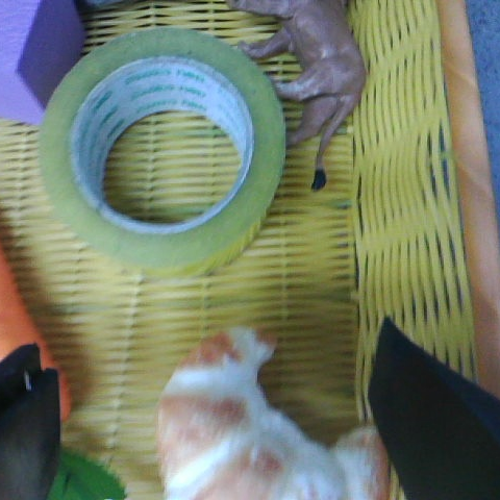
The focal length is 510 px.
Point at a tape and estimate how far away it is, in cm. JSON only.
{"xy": [149, 72], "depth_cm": 24.6}
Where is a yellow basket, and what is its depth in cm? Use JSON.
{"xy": [353, 254], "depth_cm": 26.5}
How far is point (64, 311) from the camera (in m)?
0.265
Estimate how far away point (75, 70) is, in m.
0.242
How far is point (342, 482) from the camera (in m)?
0.198
